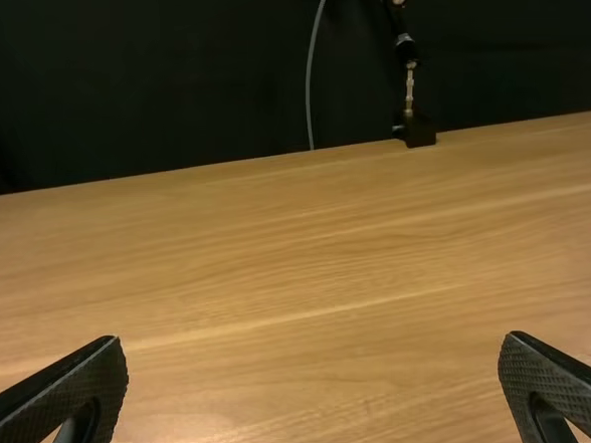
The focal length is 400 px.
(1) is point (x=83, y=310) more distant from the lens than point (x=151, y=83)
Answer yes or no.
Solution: no
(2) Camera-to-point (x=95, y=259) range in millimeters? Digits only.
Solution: 413
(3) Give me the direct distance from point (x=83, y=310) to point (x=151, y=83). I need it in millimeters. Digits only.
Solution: 413
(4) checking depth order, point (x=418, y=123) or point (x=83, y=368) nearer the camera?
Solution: point (x=83, y=368)
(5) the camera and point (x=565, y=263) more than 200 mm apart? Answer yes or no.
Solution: yes
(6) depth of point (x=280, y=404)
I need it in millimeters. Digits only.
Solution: 249
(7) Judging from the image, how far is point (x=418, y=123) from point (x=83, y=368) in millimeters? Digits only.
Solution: 591
